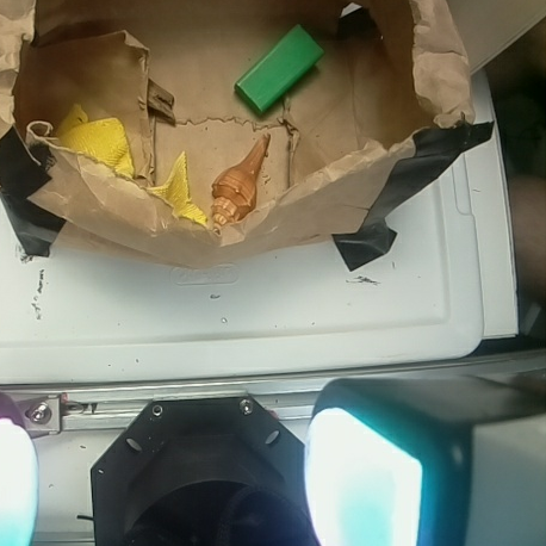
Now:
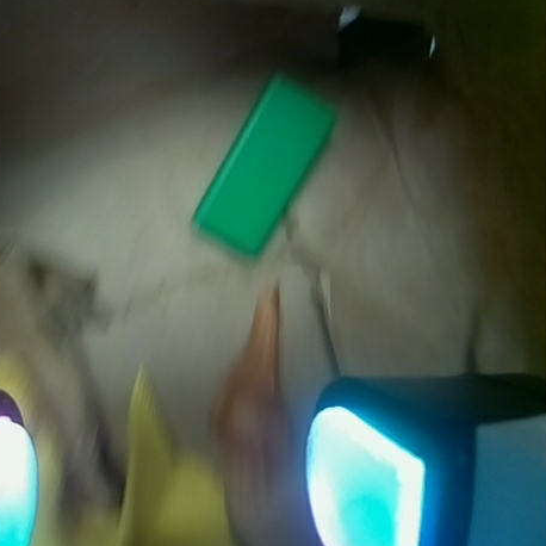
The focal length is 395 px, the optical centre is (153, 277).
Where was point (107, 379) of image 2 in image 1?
[163, 155]
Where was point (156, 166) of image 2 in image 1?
[223, 57]
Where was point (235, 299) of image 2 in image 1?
[244, 136]
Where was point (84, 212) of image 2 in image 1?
[177, 68]
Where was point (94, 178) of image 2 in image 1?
[188, 53]
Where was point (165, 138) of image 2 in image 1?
[232, 45]
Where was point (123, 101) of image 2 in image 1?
[215, 20]
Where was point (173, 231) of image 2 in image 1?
[222, 92]
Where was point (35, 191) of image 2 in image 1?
[155, 49]
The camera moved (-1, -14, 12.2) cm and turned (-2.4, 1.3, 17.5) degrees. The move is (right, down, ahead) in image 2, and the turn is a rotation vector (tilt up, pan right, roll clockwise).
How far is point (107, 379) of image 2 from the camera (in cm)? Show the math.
Same point in image 1: (163, 155)
Lens distortion: small
Without the rotation = (163, 155) rotated by (2.4, -1.3, -17.5) degrees = (114, 141)
Shift in y = 141 - 379 = -238 px
Pixels from centre = 141 - 277 = -136 px
Depth = (focal length * move down - pixels from centre * move ahead) / shift = (395 * (-14) - (-136) * 12.2) / (-238) = (-5530 - (-1659.2)) / (-238) = -3870.8 / (-238) = 16.3 cm
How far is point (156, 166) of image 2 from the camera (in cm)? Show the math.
Same point in image 1: (223, 57)
Lens distortion: too large to triangulate
Estimated depth: about 16.5 cm
